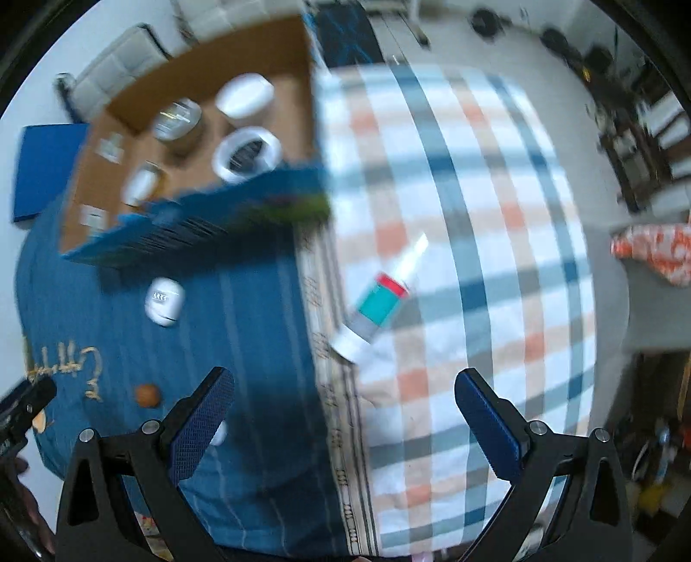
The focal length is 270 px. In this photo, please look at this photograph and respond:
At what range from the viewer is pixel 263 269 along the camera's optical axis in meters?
0.246

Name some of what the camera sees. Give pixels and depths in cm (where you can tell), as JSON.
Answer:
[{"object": "orange patterned cloth", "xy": [656, 248]}, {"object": "white couch", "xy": [121, 65]}, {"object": "teal label", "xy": [377, 308], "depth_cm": 21.6}]

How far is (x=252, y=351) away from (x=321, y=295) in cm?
8.7

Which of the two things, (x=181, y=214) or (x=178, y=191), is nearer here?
(x=181, y=214)

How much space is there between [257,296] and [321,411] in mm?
126

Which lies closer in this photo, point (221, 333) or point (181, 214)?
point (181, 214)

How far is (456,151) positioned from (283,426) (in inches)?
13.17

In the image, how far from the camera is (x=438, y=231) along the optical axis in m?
0.235

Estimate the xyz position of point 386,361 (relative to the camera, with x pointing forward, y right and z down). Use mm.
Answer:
(232, 39, 62)

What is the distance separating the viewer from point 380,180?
242 mm

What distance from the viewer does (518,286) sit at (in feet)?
0.738

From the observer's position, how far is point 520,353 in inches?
8.71

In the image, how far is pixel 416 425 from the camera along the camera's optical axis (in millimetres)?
226

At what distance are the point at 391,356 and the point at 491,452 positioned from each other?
0.547 feet

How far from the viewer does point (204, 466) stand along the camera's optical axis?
23.9 cm

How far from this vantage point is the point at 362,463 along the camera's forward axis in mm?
228

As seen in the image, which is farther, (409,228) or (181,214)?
(409,228)

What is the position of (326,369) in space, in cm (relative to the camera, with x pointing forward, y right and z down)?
(23.6, -1.5, 7.0)
